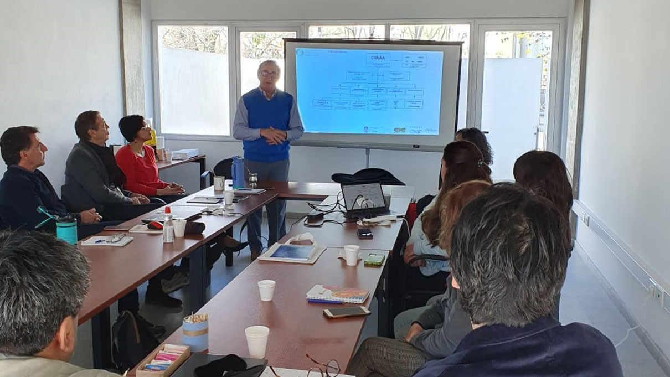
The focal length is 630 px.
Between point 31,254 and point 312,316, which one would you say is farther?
point 312,316

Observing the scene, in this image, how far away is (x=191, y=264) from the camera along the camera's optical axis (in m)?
3.41

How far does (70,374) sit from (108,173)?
376 cm

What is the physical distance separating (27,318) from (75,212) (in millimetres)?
3516

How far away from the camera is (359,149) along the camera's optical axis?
6996 mm

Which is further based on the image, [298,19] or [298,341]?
[298,19]

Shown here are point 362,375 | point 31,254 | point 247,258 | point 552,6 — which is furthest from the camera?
point 552,6

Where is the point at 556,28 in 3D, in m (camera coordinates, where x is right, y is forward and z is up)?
(2.26, 6.43, 1.64)

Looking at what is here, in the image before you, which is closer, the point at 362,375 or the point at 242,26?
the point at 362,375

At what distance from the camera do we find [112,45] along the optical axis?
21.6ft

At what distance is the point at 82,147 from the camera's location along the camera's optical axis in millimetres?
4512

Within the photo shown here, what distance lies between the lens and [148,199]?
509 cm

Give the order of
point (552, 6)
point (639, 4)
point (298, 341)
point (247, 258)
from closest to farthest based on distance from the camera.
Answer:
1. point (298, 341)
2. point (639, 4)
3. point (247, 258)
4. point (552, 6)

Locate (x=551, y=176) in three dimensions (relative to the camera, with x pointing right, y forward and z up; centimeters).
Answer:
(99, 287, 6)

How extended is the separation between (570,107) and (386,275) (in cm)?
376

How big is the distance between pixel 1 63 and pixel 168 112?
2440 mm

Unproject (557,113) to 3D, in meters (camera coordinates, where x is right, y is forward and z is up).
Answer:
(2.33, 6.56, 0.79)

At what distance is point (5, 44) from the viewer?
16.9ft

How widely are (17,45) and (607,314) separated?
505cm

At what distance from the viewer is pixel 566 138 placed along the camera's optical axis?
6.50 m

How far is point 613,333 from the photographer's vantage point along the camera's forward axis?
3.88 m

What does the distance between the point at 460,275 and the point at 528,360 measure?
0.23 meters

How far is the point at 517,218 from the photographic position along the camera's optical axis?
1.31 m
